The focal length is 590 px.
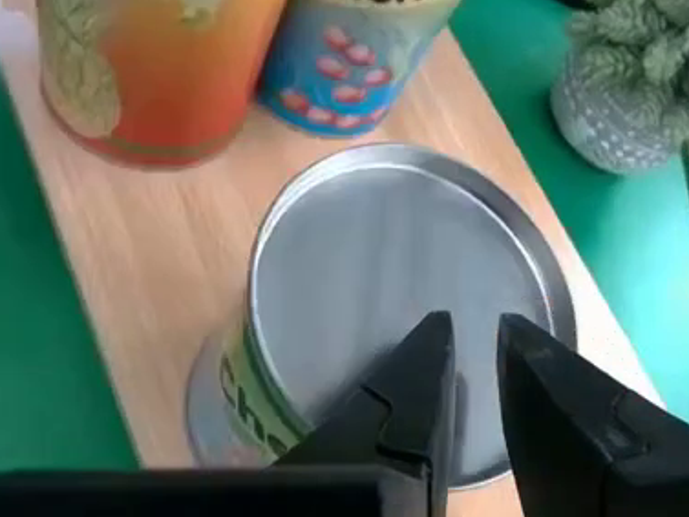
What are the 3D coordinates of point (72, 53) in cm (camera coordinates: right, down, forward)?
(-7.3, -5.6, 17.2)

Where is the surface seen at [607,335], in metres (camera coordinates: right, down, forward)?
(0.117, 0.034, 0.253)

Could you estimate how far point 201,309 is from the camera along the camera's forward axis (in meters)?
0.198

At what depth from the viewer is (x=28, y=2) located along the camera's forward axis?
0.732 ft

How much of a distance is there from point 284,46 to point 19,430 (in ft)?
0.498

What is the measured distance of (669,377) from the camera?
316 mm

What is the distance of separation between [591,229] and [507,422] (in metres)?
0.278

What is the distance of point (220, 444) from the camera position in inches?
6.57

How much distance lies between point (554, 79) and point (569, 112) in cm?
5.9

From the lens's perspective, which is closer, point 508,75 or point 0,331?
point 0,331

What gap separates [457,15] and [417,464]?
0.373 m

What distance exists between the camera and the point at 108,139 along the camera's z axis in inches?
7.85

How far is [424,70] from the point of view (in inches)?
11.09

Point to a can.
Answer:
(379, 311)

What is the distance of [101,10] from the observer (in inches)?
6.03

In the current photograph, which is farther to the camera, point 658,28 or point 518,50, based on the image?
point 518,50

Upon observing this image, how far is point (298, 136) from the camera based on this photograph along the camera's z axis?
23.9 centimetres

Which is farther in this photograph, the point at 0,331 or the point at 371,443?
the point at 0,331
